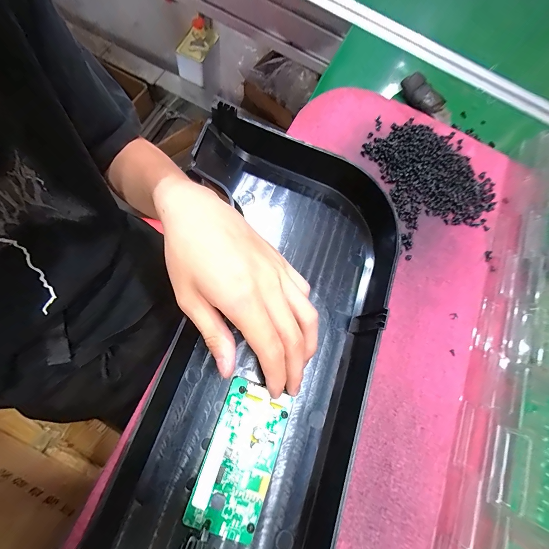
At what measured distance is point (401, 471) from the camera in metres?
0.22

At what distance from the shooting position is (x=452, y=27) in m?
0.41

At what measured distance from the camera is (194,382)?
21.1 cm

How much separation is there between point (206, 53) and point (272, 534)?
1.33 metres

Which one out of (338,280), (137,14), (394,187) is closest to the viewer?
(338,280)

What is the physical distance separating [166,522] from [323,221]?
260 millimetres

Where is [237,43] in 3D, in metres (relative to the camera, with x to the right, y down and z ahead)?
(-0.140, -0.862, 1.040)

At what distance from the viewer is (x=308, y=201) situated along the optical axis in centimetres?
27.1

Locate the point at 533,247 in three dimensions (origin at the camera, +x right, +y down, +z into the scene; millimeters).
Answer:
(241, -25, 259)

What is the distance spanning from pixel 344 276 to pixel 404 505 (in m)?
0.18

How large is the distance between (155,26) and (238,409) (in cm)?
182.9

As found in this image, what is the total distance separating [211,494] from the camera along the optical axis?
0.620 feet

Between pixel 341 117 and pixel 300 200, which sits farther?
pixel 341 117

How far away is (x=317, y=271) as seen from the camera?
0.26m

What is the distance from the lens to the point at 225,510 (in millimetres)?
187

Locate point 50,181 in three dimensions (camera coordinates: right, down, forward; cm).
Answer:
(-21.7, -9.0, 27.0)

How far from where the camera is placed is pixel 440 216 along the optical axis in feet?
0.95

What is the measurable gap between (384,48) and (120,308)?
49.0 centimetres

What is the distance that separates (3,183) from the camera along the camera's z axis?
0.23m

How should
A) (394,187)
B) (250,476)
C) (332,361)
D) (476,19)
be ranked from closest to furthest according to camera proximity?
(250,476) < (332,361) < (394,187) < (476,19)

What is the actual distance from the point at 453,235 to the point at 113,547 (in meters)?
0.37

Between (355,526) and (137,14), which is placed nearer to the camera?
(355,526)

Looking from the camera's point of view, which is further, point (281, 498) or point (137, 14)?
point (137, 14)
